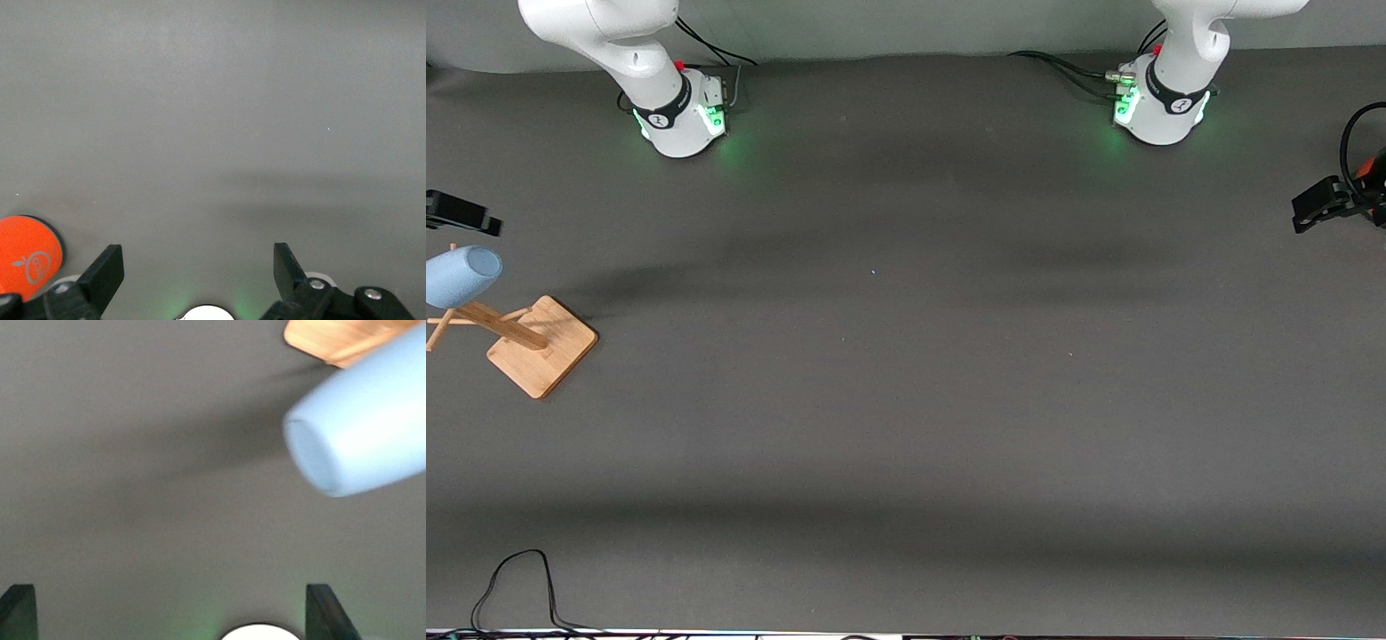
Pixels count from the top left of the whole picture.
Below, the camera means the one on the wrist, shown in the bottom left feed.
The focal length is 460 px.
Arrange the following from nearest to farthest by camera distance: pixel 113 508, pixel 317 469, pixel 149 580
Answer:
pixel 317 469 < pixel 113 508 < pixel 149 580

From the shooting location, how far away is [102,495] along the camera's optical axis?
63.8 cm

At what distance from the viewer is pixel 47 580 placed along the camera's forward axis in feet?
2.32

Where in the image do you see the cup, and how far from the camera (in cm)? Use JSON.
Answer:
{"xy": [403, 408], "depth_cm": 22.6}

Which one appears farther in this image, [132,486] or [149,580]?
[149,580]

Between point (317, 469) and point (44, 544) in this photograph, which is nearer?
point (317, 469)

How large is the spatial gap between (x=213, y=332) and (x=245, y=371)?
2.40 inches

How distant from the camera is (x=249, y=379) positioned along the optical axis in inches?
21.84

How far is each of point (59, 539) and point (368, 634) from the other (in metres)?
0.48

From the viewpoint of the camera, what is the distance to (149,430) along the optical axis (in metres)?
0.59

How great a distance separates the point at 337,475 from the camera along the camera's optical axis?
9.17 inches

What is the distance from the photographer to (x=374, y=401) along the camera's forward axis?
8.95 inches

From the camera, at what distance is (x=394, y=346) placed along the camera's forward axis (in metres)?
0.25

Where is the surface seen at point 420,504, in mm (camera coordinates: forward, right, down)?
(624, 274, 30)

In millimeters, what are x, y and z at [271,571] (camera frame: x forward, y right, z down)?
(683, 82, 131)

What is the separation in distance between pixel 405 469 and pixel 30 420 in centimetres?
49.4

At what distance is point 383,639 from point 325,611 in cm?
66.5

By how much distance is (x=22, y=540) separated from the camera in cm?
67.8
